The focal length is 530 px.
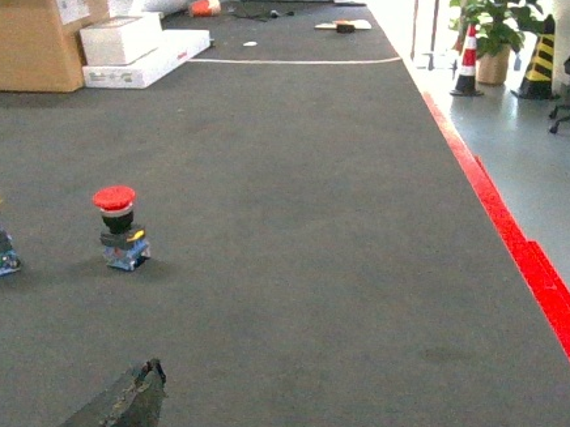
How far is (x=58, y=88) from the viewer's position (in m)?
1.182

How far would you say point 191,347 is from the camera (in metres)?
0.423

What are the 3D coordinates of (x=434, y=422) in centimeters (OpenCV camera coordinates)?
(10.3, 14.4, 34.4)

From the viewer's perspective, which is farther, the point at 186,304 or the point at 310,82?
the point at 310,82

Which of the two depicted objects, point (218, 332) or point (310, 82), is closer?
point (218, 332)

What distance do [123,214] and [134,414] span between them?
44.3cm

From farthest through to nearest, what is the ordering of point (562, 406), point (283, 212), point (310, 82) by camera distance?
point (310, 82), point (283, 212), point (562, 406)

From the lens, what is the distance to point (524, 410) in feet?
1.147

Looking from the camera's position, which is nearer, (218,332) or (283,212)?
(218,332)

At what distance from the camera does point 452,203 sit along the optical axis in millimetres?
669

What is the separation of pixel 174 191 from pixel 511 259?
43.2cm

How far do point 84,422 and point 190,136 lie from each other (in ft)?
2.841

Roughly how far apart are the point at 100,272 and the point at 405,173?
44.2 centimetres

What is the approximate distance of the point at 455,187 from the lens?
713mm

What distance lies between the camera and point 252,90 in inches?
46.54

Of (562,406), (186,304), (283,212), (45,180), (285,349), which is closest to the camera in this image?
(562,406)

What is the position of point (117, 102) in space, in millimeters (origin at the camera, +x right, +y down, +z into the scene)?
(-340, -224, 1117)

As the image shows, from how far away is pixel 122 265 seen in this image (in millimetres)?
530

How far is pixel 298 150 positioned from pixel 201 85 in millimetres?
476

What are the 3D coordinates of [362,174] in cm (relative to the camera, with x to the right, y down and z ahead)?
(11.3, -5.6, 75.8)

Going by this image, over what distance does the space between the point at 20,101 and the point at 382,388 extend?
3.409ft

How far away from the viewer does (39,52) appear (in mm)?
1146

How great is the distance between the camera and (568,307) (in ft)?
1.509
